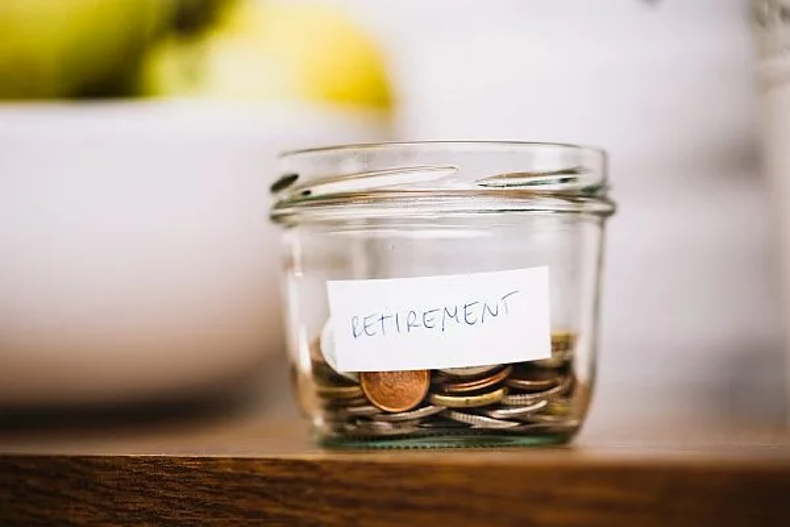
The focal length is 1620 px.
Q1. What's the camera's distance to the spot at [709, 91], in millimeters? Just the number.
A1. 567

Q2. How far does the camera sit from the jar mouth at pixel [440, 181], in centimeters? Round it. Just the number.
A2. 45

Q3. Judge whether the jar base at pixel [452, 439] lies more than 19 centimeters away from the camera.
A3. yep

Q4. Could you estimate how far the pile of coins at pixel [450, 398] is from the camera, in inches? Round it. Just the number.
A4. 17

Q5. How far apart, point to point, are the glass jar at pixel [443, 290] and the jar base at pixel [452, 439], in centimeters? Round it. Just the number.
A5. 4

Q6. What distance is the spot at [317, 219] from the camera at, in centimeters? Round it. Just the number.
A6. 47

